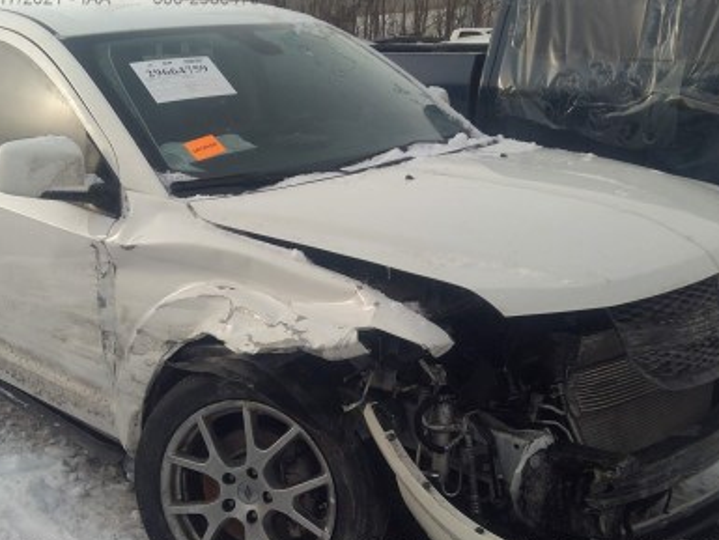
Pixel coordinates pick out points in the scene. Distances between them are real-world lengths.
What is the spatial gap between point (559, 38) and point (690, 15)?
2.35 feet

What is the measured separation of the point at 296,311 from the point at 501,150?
1477 mm

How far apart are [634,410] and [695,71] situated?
3027 mm

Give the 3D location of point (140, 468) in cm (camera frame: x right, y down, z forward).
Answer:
(-73, 66, 292)

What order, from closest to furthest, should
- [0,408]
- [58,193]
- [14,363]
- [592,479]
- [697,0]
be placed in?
[592,479] < [58,193] < [14,363] < [0,408] < [697,0]

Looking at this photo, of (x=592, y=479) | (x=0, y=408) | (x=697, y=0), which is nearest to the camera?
(x=592, y=479)

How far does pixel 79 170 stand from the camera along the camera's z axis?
2.96 m

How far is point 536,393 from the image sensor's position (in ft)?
8.48

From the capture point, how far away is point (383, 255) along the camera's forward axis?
2486 millimetres

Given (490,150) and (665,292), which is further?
(490,150)

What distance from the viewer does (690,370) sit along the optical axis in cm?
258

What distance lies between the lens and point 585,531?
2.43 metres

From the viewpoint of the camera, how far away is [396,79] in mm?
4116

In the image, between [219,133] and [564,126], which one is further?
[564,126]

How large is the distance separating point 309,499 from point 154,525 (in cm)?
59

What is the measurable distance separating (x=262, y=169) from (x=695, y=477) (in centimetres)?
171

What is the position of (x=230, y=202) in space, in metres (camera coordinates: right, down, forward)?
(-0.41, -0.21, 2.84)

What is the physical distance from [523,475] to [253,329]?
84 centimetres

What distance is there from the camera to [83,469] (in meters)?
3.70

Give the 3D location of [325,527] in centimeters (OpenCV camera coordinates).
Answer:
(-10, 76, 263)

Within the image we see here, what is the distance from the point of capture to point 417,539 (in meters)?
2.78

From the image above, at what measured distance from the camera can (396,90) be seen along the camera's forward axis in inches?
157
